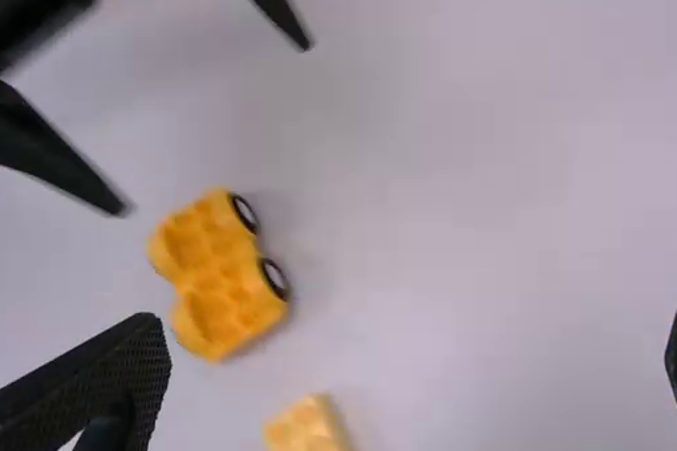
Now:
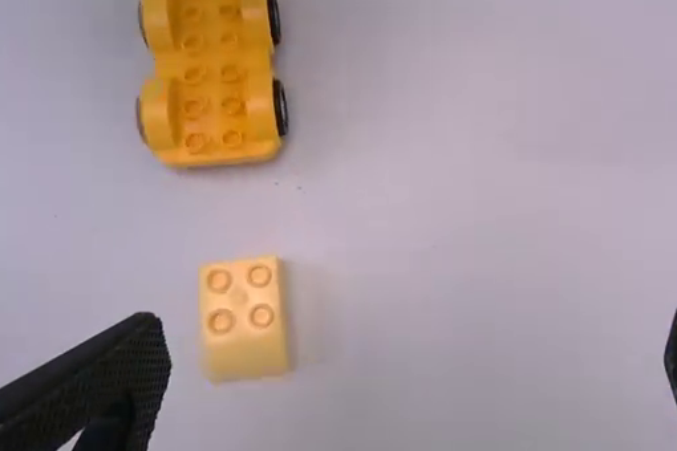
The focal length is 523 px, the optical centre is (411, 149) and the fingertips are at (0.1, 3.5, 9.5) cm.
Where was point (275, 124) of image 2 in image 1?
[273, 293]
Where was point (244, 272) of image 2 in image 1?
[295, 417]
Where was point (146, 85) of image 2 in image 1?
[172, 307]
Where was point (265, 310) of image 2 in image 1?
[321, 440]
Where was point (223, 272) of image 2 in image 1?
[280, 425]
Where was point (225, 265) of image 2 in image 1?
[279, 419]
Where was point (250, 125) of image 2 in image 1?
[256, 303]
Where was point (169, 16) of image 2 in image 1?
[170, 250]
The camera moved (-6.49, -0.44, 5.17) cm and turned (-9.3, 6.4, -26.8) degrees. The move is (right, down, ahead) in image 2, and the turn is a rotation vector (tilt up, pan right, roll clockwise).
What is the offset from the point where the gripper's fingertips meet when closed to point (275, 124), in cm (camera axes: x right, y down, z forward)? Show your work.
Same point in image 1: (273, 293)
Lens distortion: small
Without the rotation = (273, 293) rotated by (9.3, -6.4, 26.8) degrees = (181, 120)
Shift in x = 181 - 275 = -94 px
Pixels from centre = 181 - 411 = -230 px
Depth = (focal length * move right - pixels from centre * move ahead) / shift = (523 * (-6.49) - (-230) * 5.17) / (-94) = (-3394.27 - (-1189.1)) / (-94) = -2205.17 / (-94) = 23.5 cm
Right of the camera = (x - centre x) * depth / focal length = (275 - 411) * 23.5 / 523 = -6.1 cm
Down from the camera = (y - centre y) * depth / focal length = (124 - 149) * 23.5 / 523 = -1.1 cm
From the fingertips = (right, down, depth) - fingertips = (-6.1, -1.1, 23.5) - (0.1, 3.5, 9.5) = (-6.2, -4.6, 14.0) cm
Is that point where the fingertips would close? no
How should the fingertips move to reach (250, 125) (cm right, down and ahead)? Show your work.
Same point in image 1: (256, 303)
Lens distortion: small
Without the rotation = (256, 303) rotated by (9.3, -6.4, 26.8) degrees = (161, 121)
Shift in x = 161 - 250 = -89 px
Pixels from centre = 161 - 411 = -250 px
Depth = (focal length * move right - pixels from centre * move ahead) / shift = (523 * (-6.49) - (-250) * 5.17) / (-89) = (-3394.27 - (-1292.5)) / (-89) = -2101.77 / (-89) = 23.6 cm
Right of the camera = (x - centre x) * depth / focal length = (250 - 411) * 23.6 / 523 = -7.3 cm
Down from the camera = (y - centre y) * depth / focal length = (125 - 149) * 23.6 / 523 = -1.1 cm
From the fingertips = (right, down, depth) - fingertips = (-7.3, -1.1, 23.6) - (0.1, 3.5, 9.5) = (-7.4, -4.6, 14.1) cm
Is that point where the fingertips would close? no
